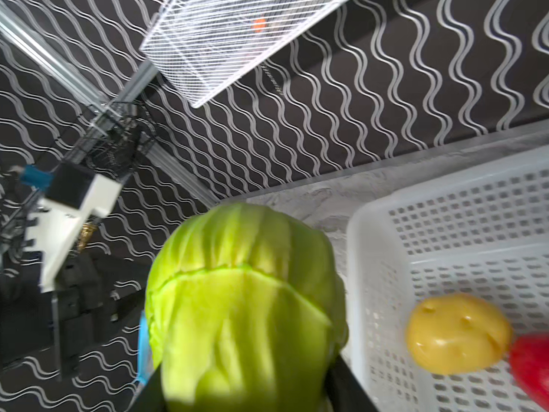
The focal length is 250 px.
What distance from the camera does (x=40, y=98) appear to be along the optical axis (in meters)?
0.532

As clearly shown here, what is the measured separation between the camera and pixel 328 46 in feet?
1.337

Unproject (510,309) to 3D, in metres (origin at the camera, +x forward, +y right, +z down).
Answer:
(0.289, 0.246, 0.102)

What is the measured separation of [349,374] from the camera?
0.071 meters

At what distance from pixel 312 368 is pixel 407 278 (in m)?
0.340

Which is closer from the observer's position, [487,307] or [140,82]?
[487,307]

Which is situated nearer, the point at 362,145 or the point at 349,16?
the point at 349,16

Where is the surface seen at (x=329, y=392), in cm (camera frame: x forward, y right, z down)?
(7.0, 1.5, 4.8)

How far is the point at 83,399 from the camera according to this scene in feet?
0.200

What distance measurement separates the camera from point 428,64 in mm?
390

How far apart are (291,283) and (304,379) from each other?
0.022 m

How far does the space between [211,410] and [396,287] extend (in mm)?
336

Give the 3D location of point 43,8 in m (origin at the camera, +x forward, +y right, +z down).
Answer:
(0.468, -0.483, -0.387)

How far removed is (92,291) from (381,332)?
11.00 inches

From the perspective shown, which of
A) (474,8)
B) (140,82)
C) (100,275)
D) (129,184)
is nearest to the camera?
(100,275)

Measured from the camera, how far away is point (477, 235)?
1.052ft

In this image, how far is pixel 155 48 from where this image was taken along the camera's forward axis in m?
0.318

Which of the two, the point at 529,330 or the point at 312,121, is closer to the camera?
the point at 529,330

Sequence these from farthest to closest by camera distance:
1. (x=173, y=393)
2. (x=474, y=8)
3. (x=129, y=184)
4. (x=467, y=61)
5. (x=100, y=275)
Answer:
(x=129, y=184) → (x=467, y=61) → (x=474, y=8) → (x=100, y=275) → (x=173, y=393)

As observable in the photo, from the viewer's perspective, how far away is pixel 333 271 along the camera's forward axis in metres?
0.084

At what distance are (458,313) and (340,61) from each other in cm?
36.6

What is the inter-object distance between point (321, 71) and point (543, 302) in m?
0.399

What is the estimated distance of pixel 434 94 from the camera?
16.55 inches
